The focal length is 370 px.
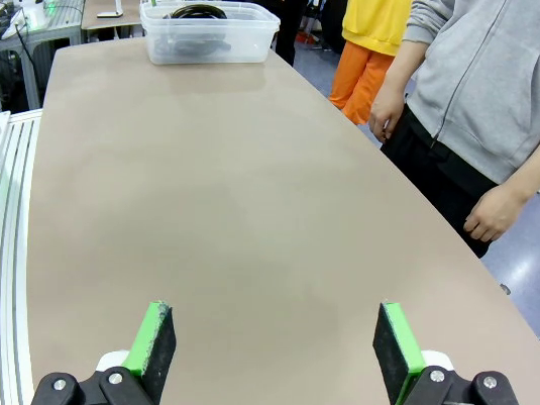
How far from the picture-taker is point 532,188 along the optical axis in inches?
20.79

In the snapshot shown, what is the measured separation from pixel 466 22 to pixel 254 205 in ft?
1.814

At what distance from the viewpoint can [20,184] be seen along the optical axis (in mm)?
648

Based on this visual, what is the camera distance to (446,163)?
0.716 meters

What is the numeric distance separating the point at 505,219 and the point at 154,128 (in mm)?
635

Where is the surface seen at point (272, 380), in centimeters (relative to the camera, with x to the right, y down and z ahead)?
(0.3, 16.8, 31.9)

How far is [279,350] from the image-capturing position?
1.126 ft

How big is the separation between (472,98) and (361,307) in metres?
0.481

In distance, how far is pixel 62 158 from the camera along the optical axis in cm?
50.8

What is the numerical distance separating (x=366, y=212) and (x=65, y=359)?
0.431 meters

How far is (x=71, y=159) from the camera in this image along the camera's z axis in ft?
1.665

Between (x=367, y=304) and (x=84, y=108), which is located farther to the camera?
(x=84, y=108)

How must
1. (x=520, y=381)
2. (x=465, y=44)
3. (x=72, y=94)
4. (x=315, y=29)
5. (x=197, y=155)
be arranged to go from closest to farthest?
(x=520, y=381)
(x=197, y=155)
(x=465, y=44)
(x=72, y=94)
(x=315, y=29)

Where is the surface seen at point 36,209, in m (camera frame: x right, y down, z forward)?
(-0.314, 0.006, 0.423)

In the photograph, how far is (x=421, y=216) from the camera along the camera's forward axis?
536mm

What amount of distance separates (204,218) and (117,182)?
143mm

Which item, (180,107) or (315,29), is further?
(315,29)

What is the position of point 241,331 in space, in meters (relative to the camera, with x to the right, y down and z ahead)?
(-0.028, 0.130, 0.353)

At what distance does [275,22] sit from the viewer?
799 millimetres

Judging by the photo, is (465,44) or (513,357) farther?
(465,44)

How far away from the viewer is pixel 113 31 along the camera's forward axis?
5.776 ft

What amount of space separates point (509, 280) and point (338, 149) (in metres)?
1.700

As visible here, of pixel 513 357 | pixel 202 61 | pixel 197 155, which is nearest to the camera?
pixel 513 357
